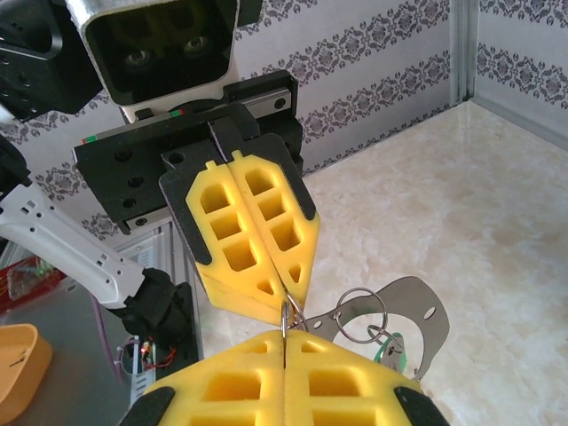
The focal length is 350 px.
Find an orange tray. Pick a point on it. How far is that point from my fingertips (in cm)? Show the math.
Where the fingertips would meet: at (286, 348), depth ≈ 9.3 cm
Orange tray: at (30, 372), depth ≈ 59.7 cm
Forward = object depth − fingertip depth = 59.7 − 9.3 = 50.4 cm
Right of the fingertips ≈ -43.9 cm
Down from the fingertips ≈ 23.4 cm
Straight-line distance = √(forward² + right² + down²) = √(50.4² + (-43.9)² + 23.4²) = 70.8 cm
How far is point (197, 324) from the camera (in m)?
0.60
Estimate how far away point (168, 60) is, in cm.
10.9
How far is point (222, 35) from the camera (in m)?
0.11
